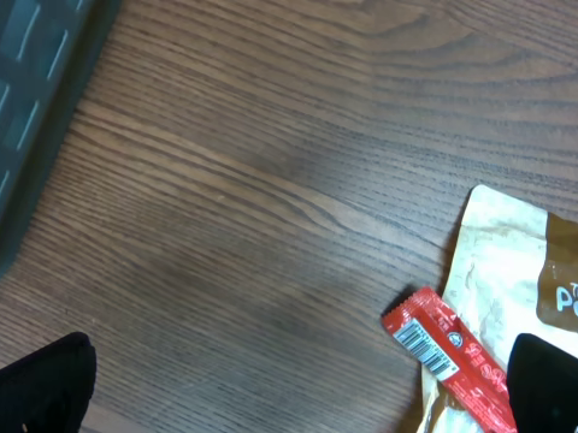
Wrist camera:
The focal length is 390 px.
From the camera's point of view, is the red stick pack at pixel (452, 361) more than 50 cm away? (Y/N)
N

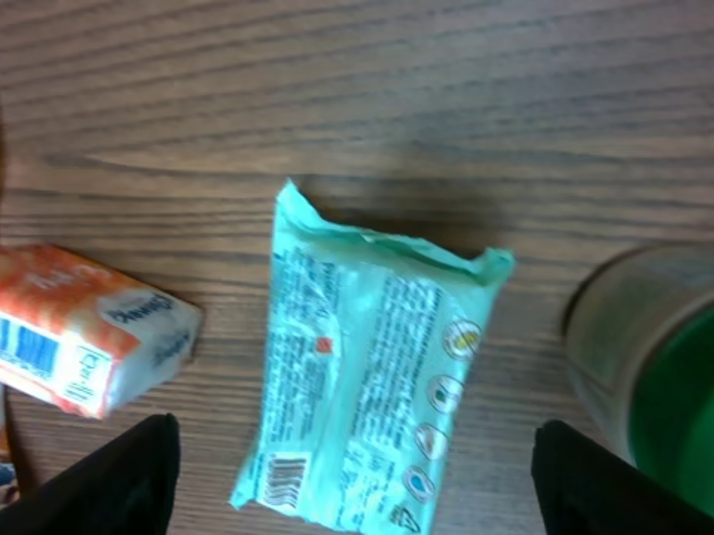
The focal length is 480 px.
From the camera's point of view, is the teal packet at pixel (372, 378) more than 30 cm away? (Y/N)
N

